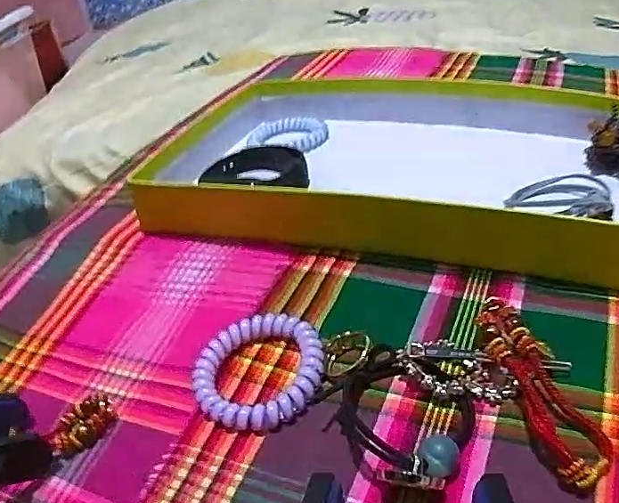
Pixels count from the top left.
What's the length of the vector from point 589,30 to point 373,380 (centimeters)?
85 cm

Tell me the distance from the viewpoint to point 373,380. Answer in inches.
8 in

